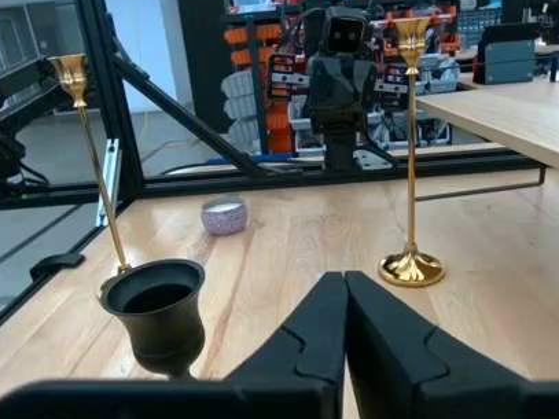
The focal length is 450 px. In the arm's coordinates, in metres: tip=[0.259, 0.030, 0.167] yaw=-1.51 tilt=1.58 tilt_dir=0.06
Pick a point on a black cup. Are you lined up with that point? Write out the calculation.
Black cup: at (151, 294)
Spot straight below the gripper: below the image
Error right in the image ≈ -0.061 m
Error up in the image ≈ 0.031 m
Image right, in the arm's axes = (cos(yaw), sin(yaw)) = (cos(-1.51), sin(-1.51)) = (0.061, -0.998)
Image up, in the arm's axes = (-sin(yaw), cos(yaw)) = (0.998, 0.061)
Move = error right * image right + error up * image up = -0.061 * (0.061, -0.998) + 0.031 * (0.998, 0.061) = (0.027, 0.063) m
Goal = tip + move = (0.259, 0.030) + (0.027, 0.063) = (0.286, 0.093) m
Distance to move = sqrt(0.027^2 + 0.063^2) = 0.069 m
Lined up (within 0.02 m)? 0.069 >= 0.02, so no
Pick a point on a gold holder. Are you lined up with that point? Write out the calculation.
Gold holder: at (411, 269)
Spot straight below the gripper: below the image
Error right in the image ≈ 0.085 m
Error up in the image ≈ 0.302 m
Image right, in the arm's axes = (cos(yaw), sin(yaw)) = (cos(-1.51), sin(-1.51)) = (0.061, -0.998)
Image up, in the arm's axes = (-sin(yaw), cos(yaw)) = (0.998, 0.061)
Move = error right * image right + error up * image up = 0.085 * (0.061, -0.998) + 0.302 * (0.998, 0.061) = (0.307, -0.066) m
Goal = tip + move = (0.259, 0.030) + (0.307, -0.066) = (0.566, -0.036) m
Distance to move = sqrt(0.307^2 + (-0.066)^2) = 0.314 m
Lined up (within 0.02 m)? 0.314 >= 0.02, so no
